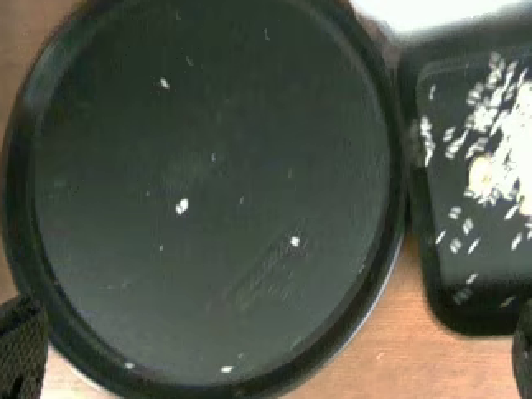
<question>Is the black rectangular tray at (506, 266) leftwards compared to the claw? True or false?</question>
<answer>false</answer>
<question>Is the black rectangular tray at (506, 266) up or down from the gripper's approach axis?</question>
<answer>down</answer>
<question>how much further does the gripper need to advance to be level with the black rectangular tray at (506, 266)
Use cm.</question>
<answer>21.0</answer>
